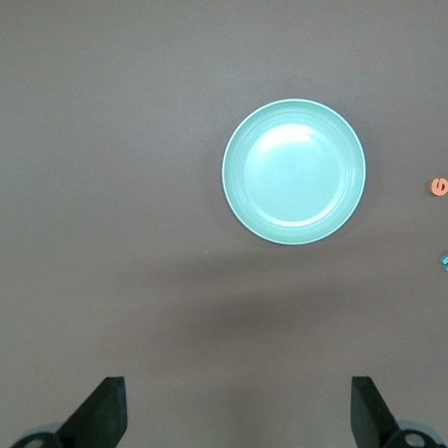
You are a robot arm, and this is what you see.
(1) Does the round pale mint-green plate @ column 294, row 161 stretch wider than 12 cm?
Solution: Yes.
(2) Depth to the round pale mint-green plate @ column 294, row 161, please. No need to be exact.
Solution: About 54 cm.
